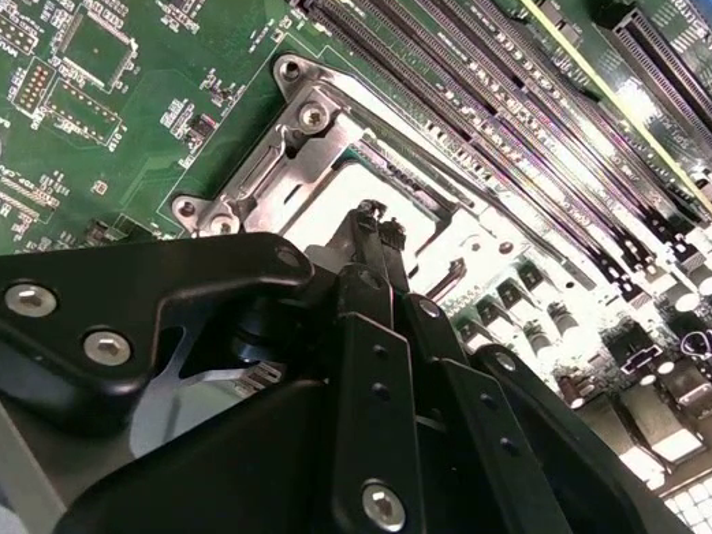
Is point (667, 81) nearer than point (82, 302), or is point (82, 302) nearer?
point (82, 302)

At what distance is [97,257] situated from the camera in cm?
8.6

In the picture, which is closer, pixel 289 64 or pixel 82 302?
pixel 82 302

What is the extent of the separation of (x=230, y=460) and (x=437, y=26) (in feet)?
0.416

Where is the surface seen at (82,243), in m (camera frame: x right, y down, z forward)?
(-0.094, -0.008, 0.179)

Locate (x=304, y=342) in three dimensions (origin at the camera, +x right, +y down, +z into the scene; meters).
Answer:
(-0.011, 0.015, 0.110)

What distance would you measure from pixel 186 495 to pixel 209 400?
6.21 inches

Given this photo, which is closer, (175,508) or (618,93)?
(175,508)

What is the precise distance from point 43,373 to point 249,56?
112 millimetres

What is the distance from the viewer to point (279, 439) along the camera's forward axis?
74 mm

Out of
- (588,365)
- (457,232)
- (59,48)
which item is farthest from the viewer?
(588,365)

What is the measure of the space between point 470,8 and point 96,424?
0.445ft

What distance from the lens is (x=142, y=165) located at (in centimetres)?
16.6

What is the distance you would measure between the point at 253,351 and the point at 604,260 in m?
0.137

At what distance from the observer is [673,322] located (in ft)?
0.707

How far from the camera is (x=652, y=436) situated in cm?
21.6

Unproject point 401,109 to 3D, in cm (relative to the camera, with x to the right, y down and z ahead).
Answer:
(1.3, -4.6, 16.1)

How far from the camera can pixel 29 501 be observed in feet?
0.205

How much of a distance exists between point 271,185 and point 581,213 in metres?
0.103

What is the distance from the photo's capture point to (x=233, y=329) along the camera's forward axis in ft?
0.348

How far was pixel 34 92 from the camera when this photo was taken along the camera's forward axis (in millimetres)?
151

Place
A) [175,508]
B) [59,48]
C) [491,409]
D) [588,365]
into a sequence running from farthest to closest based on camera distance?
1. [588,365]
2. [59,48]
3. [491,409]
4. [175,508]

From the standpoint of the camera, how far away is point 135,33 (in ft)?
0.475
